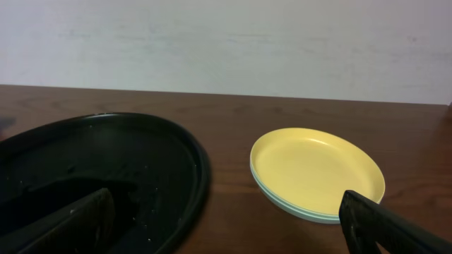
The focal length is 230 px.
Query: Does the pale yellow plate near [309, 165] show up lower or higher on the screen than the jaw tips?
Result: The pale yellow plate near [309, 165] is higher in the picture.
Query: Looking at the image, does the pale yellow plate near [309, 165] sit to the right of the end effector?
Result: Yes.
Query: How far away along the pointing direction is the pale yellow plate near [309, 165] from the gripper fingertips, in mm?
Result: That'd be 235 millimetres.
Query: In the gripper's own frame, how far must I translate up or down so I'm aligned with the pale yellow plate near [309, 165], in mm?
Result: Shift 137 millimetres down.
